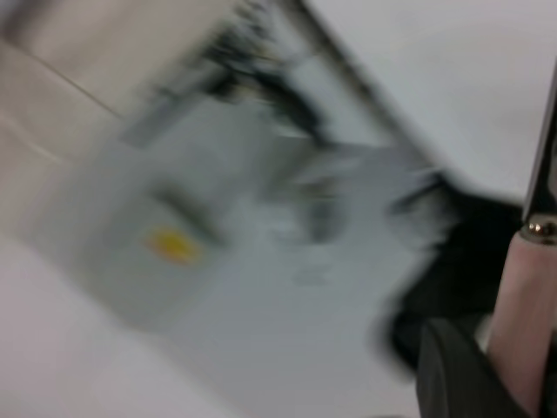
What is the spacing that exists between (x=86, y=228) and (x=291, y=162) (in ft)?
3.804

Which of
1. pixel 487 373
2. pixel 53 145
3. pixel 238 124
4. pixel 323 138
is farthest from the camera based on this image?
pixel 238 124

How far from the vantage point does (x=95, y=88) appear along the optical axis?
719 millimetres

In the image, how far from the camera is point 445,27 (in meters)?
0.490

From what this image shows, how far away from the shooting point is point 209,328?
115.94 inches

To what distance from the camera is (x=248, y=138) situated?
9.377ft

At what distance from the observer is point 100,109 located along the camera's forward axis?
73.9 centimetres

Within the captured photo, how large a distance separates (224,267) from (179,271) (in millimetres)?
247

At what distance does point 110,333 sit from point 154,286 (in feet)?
1.149

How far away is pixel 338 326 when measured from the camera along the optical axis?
298.6 centimetres

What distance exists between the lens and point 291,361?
2.991 metres

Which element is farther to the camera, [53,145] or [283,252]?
[283,252]

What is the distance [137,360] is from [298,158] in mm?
1424

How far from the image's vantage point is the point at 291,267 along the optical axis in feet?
9.653

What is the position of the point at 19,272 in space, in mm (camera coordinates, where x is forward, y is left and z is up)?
(2854, 1360, -313)

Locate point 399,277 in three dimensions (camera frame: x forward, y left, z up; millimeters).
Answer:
(2974, -704, -358)

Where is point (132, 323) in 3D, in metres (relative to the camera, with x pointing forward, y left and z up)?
(2.913, 0.775, -0.603)

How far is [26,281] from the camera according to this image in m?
2.862

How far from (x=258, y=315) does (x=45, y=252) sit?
1.192m

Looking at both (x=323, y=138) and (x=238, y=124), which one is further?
(x=238, y=124)

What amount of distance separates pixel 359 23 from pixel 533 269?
0.573 metres

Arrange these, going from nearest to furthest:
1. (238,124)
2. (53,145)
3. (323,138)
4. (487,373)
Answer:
(487,373)
(53,145)
(323,138)
(238,124)

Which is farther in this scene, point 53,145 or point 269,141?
point 269,141
